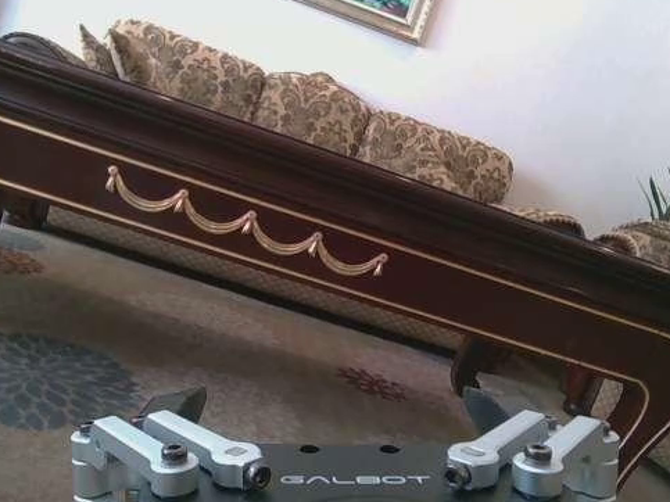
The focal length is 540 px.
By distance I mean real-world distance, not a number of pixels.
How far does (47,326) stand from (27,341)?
105 mm

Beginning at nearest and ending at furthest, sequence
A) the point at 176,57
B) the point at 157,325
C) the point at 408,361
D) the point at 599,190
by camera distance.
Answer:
the point at 157,325
the point at 408,361
the point at 176,57
the point at 599,190

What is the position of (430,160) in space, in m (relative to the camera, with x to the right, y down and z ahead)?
(0.431, -0.411, 2.504)

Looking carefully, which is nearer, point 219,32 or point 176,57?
point 176,57

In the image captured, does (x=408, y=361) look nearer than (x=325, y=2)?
Yes

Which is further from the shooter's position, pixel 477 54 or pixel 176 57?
pixel 477 54

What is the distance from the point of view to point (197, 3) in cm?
272.3

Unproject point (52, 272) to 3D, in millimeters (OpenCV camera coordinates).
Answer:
(-808, 61, 1507)

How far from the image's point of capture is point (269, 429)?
99.8cm

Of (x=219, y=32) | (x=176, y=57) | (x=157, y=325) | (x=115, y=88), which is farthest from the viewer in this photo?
(x=219, y=32)

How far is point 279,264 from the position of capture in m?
0.86

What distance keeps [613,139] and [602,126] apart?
92 mm

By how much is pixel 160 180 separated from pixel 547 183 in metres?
2.58

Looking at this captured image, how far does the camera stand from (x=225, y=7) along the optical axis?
2738 mm

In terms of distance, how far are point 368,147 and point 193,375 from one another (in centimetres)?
171.2

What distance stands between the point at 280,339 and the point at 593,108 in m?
2.27

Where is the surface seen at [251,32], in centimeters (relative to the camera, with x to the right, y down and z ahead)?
(-42.3, -110.4, 276.4)

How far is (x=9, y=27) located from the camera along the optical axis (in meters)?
2.62

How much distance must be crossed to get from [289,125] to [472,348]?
1.38m

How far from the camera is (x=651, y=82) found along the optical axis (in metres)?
2.98

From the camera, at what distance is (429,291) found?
886mm

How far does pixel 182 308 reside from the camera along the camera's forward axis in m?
1.58

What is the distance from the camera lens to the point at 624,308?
916mm
